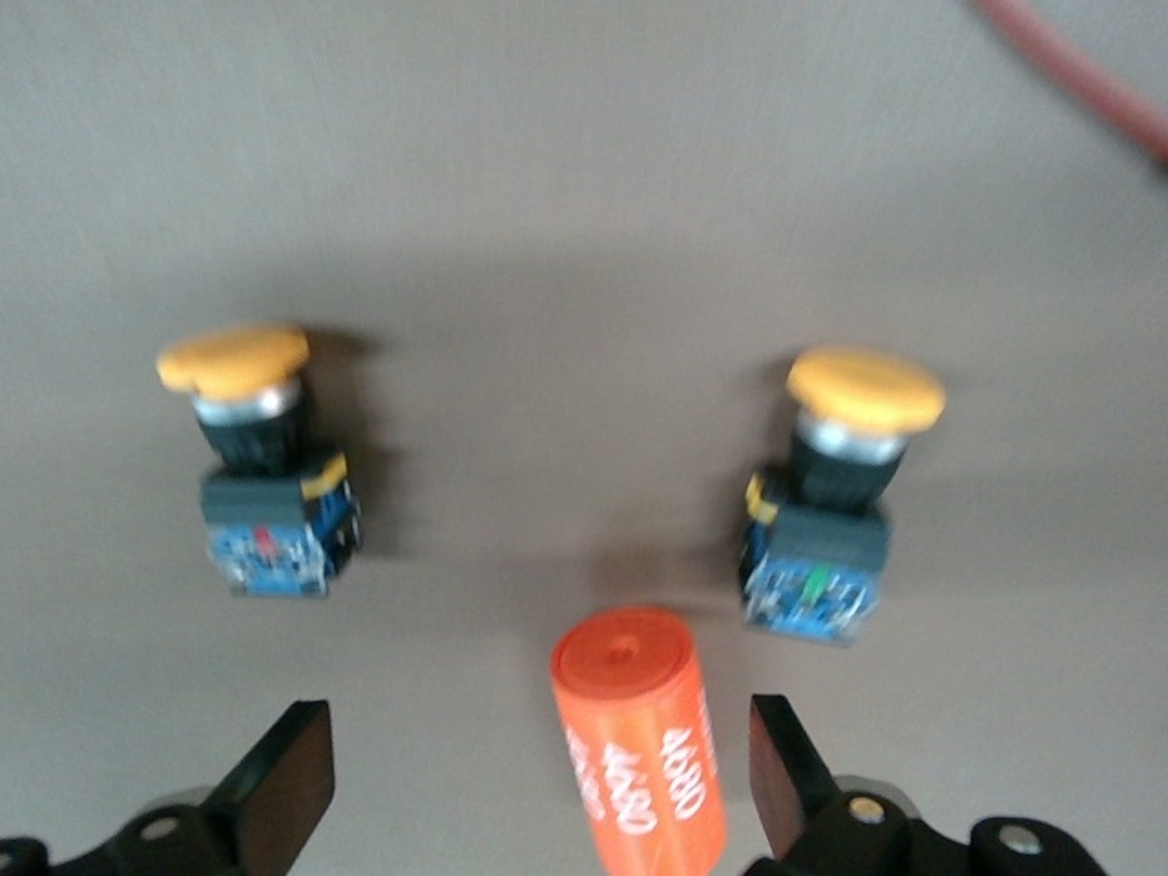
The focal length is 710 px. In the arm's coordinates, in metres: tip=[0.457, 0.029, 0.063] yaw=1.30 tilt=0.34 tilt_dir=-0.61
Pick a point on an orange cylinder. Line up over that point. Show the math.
Orange cylinder: at (626, 674)
Going straight down, the gripper lands at: (583, 546)
Gap right in the picture ≈ 0.016 m
Gap up in the picture ≈ -0.024 m
Picture right, in the arm's axes = (cos(yaw), sin(yaw)) = (cos(1.30), sin(1.30)) = (0.267, 0.964)
Picture up, in the arm's axes = (-sin(yaw), cos(yaw)) = (-0.964, 0.267)
Move = gap right × picture right + gap up × picture up = 0.016 × (0.267, 0.964) + (-0.024) × (-0.964, 0.267) = (0.027, 0.009) m
Goal = tip + move = (0.457, 0.029) + (0.027, 0.009) = (0.484, 0.038) m
Distance to move = √(0.027² + 0.009²) = 0.028 m
Lined up to begin with (within 0.02 m)? 0.028 ≥ 0.02, so no
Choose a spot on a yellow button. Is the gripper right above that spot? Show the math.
Yellow button: at (878, 393)
Going straight down, the gripper lands at: (583, 546)
Gap right in the picture ≈ 0.078 m
Gap up in the picture ≈ 0.064 m
Picture right, in the arm's axes = (cos(yaw), sin(yaw)) = (cos(1.30), sin(1.30)) = (0.267, 0.964)
Picture up, in the arm's axes = (-sin(yaw), cos(yaw)) = (-0.964, 0.267)
Move = gap right × picture right + gap up × picture up = 0.078 × (0.267, 0.964) + 0.064 × (-0.964, 0.267) = (-0.041, 0.092) m
Goal = tip + move = (0.457, 0.029) + (-0.041, 0.092) = (0.416, 0.121) m
Distance to move = √((-0.041)² + 0.092²) = 0.101 m
Lined up (within 0.02 m)? 0.101 ≥ 0.02, so no
